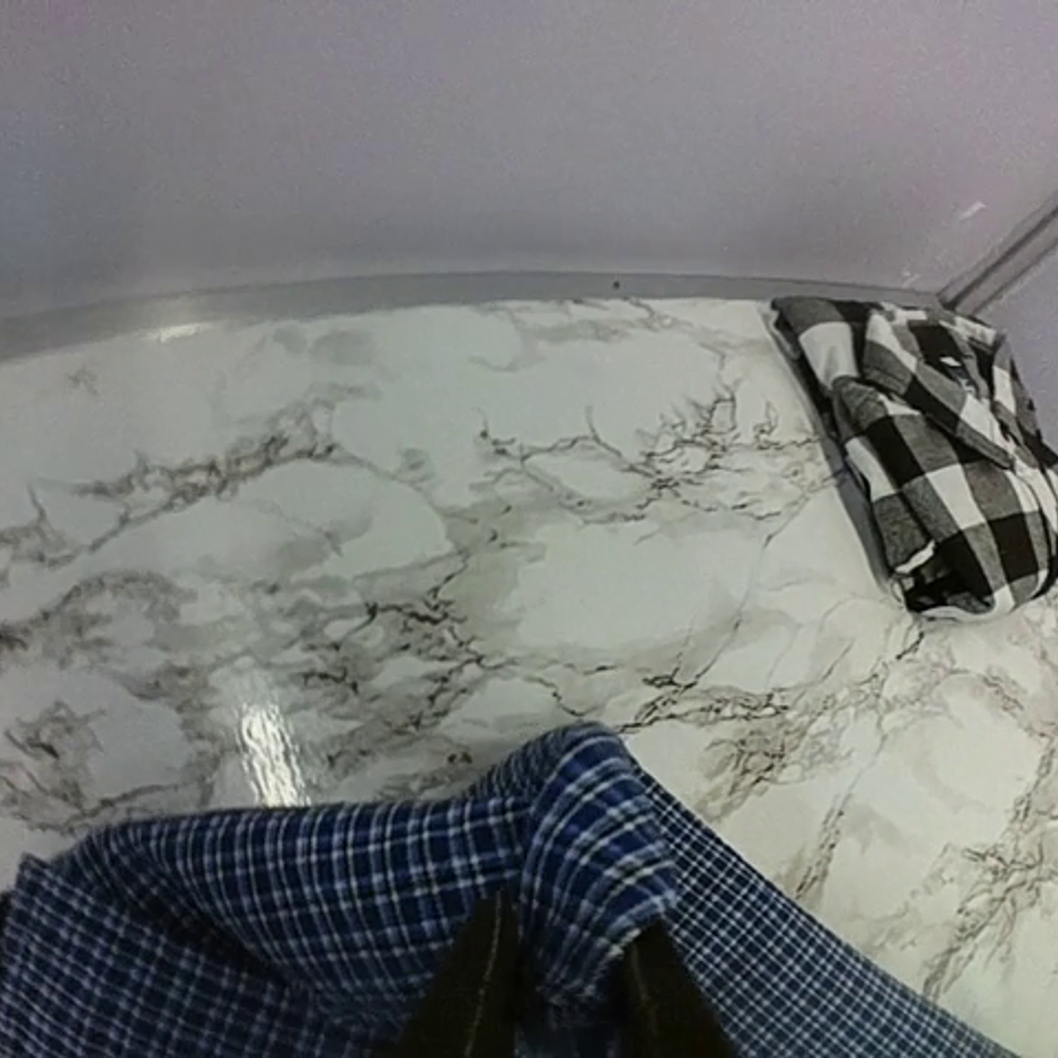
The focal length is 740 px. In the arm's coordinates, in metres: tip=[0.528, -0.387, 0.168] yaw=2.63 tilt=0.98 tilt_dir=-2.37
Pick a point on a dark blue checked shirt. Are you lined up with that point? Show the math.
Dark blue checked shirt: at (263, 931)
Where the gripper would land if it went straight down: (385, 915)
Offset right in the image ≈ -0.039 m
Offset up in the image ≈ -0.004 m
Image right, in the arm's axes = (cos(yaw), sin(yaw)) = (cos(2.63), sin(2.63)) = (-0.872, 0.490)
Image up, in the arm's axes = (-sin(yaw), cos(yaw)) = (-0.490, -0.872)
Move = offset right × image right + offset up × image up = -0.039 × (-0.872, 0.490) + (-0.004) × (-0.490, -0.872) = (0.036, -0.016) m
Goal = tip + move = (0.528, -0.387) + (0.036, -0.016) = (0.564, -0.403) m
Distance to move = √(0.036² + (-0.016)²) = 0.039 m
Lined up (within 0.02 m)? 0.039 ≥ 0.02, so no
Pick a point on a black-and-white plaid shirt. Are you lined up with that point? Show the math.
Black-and-white plaid shirt: at (988, 519)
Where the gripper would land if it went straight down: (385, 915)
Offset right in the image ≈ 0.292 m
Offset up in the image ≈ 0.180 m
Image right, in the arm's axes = (cos(yaw), sin(yaw)) = (cos(2.63), sin(2.63)) = (-0.872, 0.490)
Image up, in the arm's axes = (-sin(yaw), cos(yaw)) = (-0.490, -0.872)
Move = offset right × image right + offset up × image up = 0.292 × (-0.872, 0.490) + 0.180 × (-0.490, -0.872) = (-0.343, -0.014) m
Goal = tip + move = (0.528, -0.387) + (-0.343, -0.014) = (0.185, -0.401) m
Distance to move = √((-0.343)² + (-0.014)²) = 0.343 m
Lined up (within 0.02 m)? 0.343 ≥ 0.02, so no
